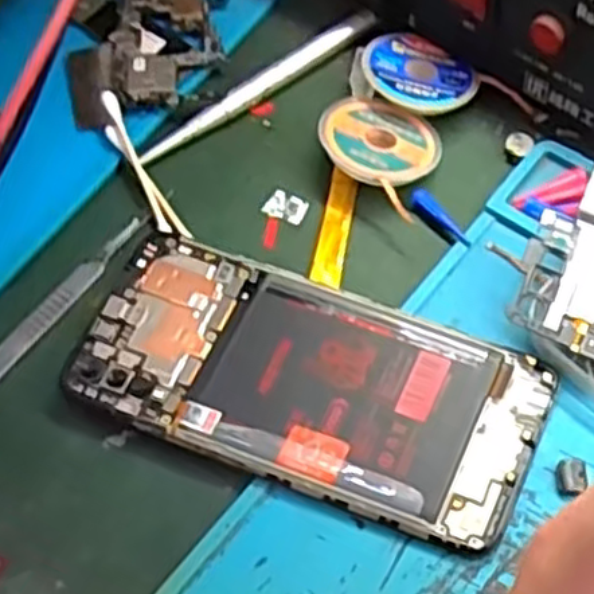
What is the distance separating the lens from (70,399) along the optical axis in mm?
312

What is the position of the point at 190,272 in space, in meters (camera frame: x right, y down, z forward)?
(-0.036, -0.007, 0.325)

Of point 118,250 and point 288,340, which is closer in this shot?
point 288,340

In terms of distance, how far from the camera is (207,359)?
308 mm

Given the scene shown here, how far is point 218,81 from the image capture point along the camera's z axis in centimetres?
37.7

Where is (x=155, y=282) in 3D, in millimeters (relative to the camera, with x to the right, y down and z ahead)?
(-48, -3, 325)

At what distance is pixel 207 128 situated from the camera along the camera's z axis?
0.366m

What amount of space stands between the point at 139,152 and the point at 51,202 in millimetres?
38

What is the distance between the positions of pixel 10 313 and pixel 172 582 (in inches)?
4.82

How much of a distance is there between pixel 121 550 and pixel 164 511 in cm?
1.8

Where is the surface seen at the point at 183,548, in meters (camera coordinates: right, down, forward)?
(-0.037, 0.081, 0.279)

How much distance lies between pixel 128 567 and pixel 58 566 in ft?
0.080

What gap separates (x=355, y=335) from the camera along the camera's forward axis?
301 millimetres

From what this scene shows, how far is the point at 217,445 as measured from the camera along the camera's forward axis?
29.0 centimetres

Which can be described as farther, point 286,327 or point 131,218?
point 131,218

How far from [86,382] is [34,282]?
5.3 centimetres

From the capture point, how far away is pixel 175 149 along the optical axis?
0.364 m

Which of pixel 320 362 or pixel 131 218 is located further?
pixel 131 218

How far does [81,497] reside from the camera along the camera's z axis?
0.973 feet

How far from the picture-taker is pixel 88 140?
374 millimetres

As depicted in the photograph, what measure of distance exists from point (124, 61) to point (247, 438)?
172 millimetres
